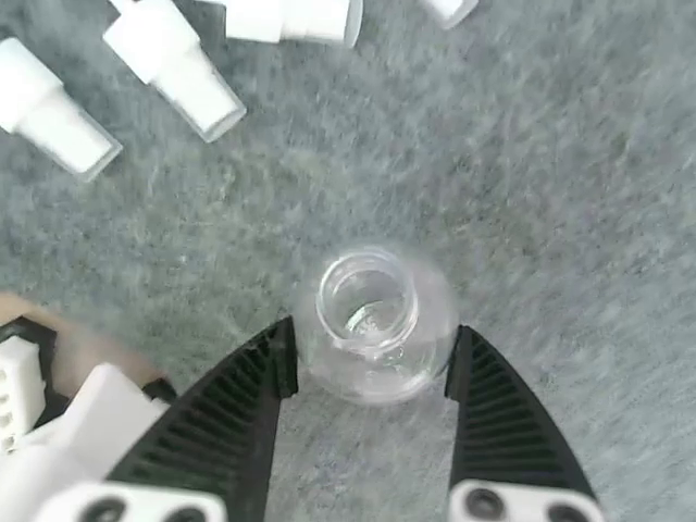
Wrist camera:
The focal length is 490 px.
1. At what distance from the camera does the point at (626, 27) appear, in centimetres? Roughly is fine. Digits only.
19
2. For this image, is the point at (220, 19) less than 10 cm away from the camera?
no
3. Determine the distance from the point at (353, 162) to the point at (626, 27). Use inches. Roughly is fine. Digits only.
5
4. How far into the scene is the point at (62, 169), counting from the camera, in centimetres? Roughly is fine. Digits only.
17
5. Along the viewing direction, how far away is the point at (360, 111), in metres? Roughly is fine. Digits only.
0.18
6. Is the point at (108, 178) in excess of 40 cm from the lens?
no
